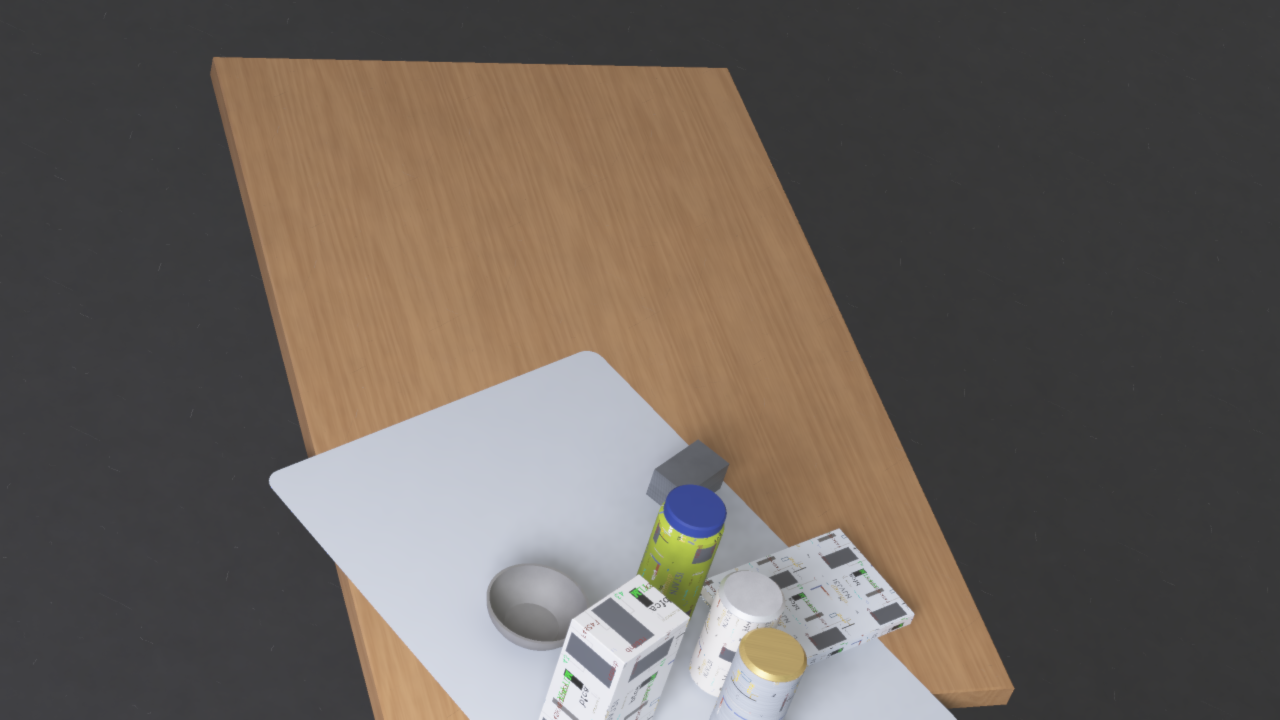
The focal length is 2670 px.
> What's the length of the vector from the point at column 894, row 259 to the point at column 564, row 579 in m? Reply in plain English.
It's about 2.15 m.
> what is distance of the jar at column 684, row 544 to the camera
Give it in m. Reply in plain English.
The depth is 2.56 m.
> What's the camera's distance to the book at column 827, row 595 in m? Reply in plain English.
About 2.72 m.
